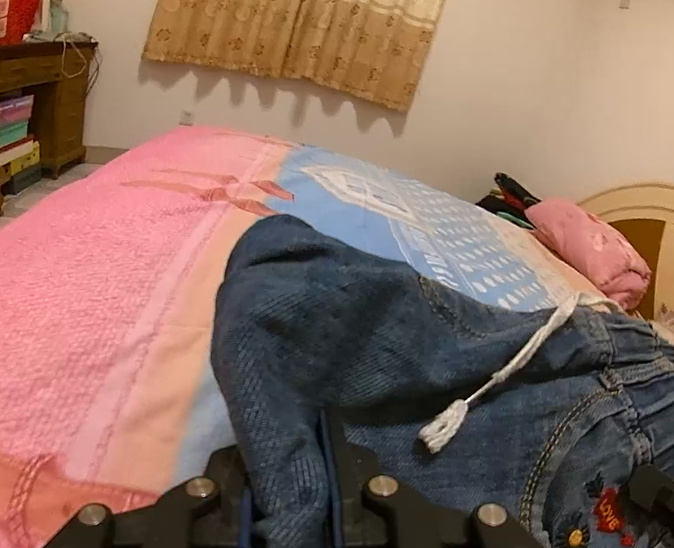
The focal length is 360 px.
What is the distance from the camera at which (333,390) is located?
11.4 cm

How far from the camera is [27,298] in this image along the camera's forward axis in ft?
0.754

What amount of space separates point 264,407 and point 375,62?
201.8 cm

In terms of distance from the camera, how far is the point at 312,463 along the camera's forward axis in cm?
8.6

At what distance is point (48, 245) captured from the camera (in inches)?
11.83

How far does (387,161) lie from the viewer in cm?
207.0

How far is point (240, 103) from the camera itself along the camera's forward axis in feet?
5.930

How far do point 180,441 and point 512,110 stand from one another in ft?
7.899

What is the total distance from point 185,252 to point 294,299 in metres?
0.301

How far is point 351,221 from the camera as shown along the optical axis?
26.03 inches

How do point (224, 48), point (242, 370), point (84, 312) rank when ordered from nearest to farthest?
1. point (242, 370)
2. point (84, 312)
3. point (224, 48)

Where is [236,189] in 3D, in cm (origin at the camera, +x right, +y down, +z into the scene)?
(-16.5, -14.6, 57.4)

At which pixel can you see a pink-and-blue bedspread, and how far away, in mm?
(30, 326), 210 mm

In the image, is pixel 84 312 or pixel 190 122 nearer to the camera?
pixel 84 312

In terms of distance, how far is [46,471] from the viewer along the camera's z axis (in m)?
0.134

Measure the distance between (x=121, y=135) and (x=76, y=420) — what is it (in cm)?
217.0

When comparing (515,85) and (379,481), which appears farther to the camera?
(515,85)

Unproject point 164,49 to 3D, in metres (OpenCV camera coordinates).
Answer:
(-0.866, -1.271, 1.503)
